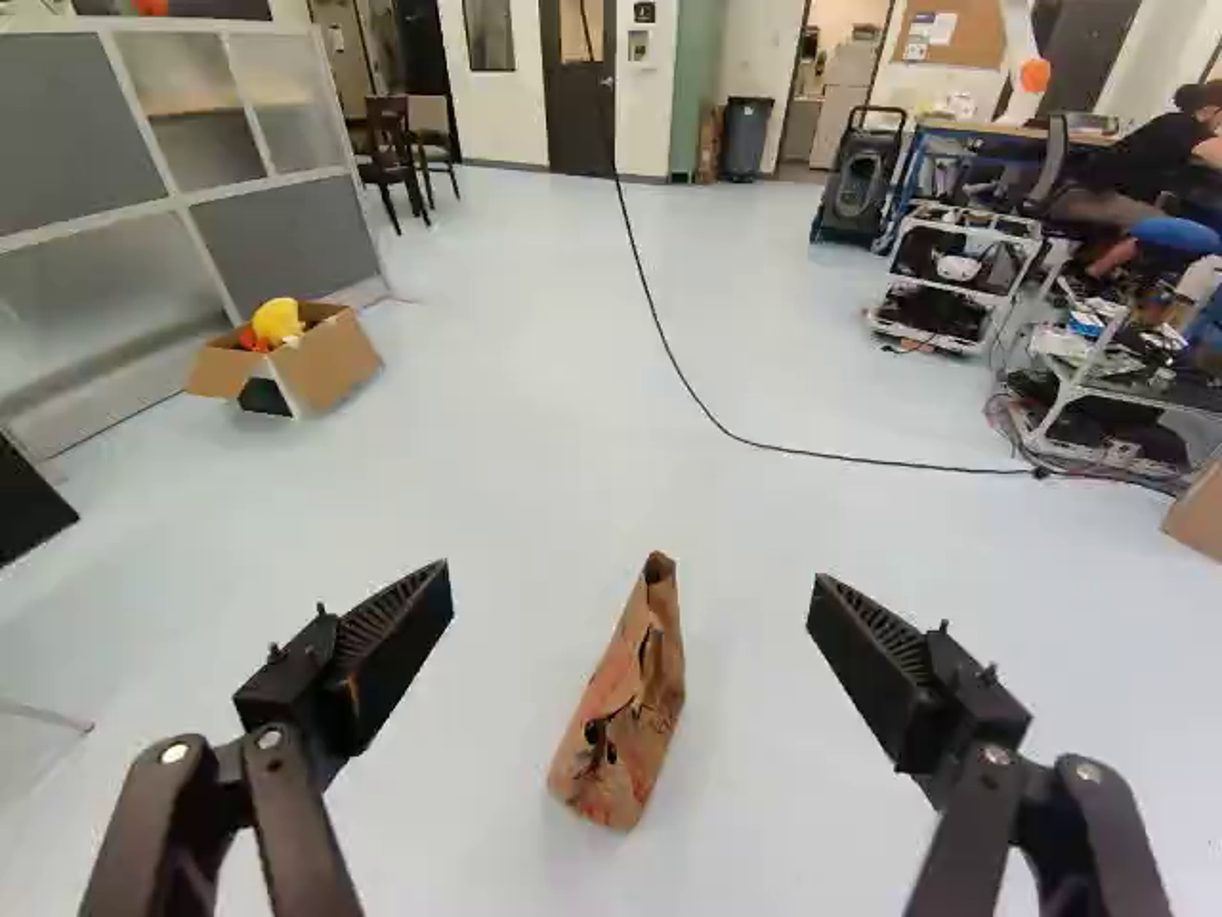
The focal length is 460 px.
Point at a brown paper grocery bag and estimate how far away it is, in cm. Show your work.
Position in the image: (621, 772)
Opposite edges: (584, 814), (679, 608)
Size in pixels = √((679 - 584)² + (814 - 608)²) = 227 px
True size ≈ 39.3 cm
Distance from the camera = focal length · true size / size in pixels = 460 · 39.3 / 227 = 79.6 cm
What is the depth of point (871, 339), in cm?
244.6
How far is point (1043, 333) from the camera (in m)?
1.691
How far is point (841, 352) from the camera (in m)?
2.315
